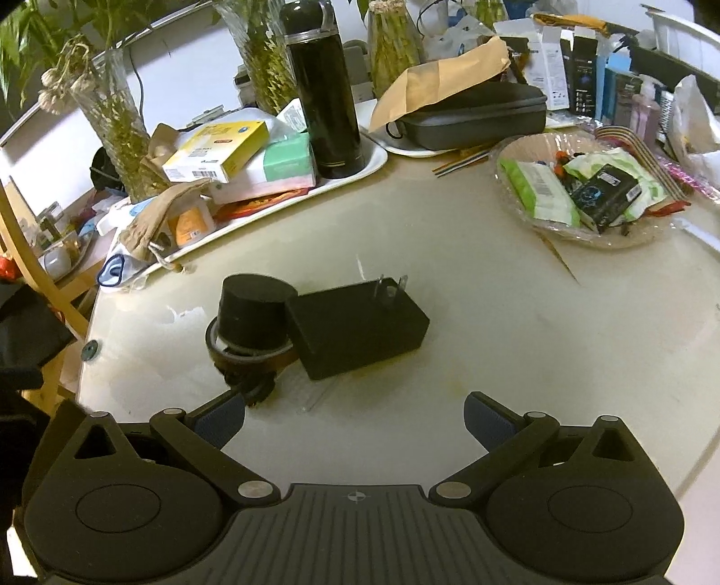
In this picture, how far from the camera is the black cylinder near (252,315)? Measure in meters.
Approx. 0.222 meters.
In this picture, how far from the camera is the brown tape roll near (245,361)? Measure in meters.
Approx. 0.215 meters.
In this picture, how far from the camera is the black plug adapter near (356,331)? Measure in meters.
Approx. 0.209 meters.
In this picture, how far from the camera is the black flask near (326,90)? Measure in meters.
Approx. 0.330 meters.
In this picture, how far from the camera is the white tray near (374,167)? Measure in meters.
Approx. 0.393 meters.
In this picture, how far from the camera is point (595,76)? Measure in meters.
Approx. 0.366 meters.
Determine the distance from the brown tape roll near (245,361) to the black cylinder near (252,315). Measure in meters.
Approx. 0.031 meters.
